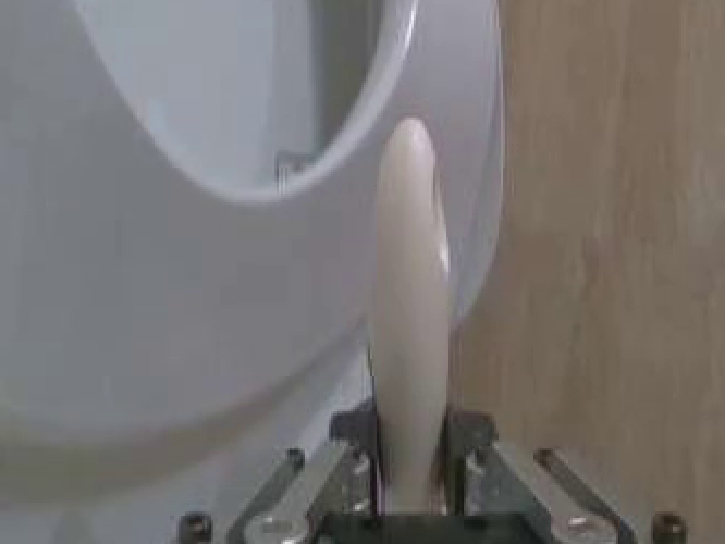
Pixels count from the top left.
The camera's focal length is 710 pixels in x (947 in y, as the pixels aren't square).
Operator: in the picture how much farther away the spot at column 349, row 286 is than the spot at column 275, row 497
Give it in cm.
Robot: Approximately 15.6 centimetres
Operator: Compute the depth of the spot at column 556, row 318 in camera coordinates. Give it in cm.
Robot: Approximately 65.1 centimetres
Operator: How far into the scene is the spot at column 201, row 436, counting from the camera? Give it in cm.
Robot: Approximately 26.6 centimetres
Operator: How far back from the lens is the spot at column 625, row 20? Give it in cm.
Robot: Approximately 61.8 centimetres
Operator: How far into the scene is the spot at column 38, row 105, counting from the camera? Give it in cm.
Robot: Approximately 17.6 centimetres
